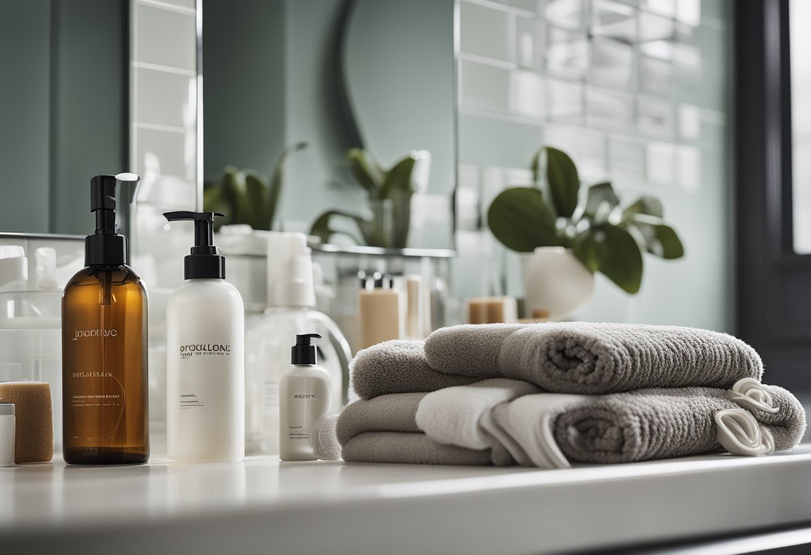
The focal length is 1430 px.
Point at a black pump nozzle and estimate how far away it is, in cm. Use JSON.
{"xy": [106, 219], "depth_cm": 107.5}
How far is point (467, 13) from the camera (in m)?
1.700
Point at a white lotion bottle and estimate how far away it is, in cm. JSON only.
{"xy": [205, 355], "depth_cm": 105.4}
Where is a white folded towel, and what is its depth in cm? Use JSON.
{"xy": [466, 411], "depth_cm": 93.0}
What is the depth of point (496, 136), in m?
1.733
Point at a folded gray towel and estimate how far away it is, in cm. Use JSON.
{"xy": [558, 426], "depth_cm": 91.7}
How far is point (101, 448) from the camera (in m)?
1.045
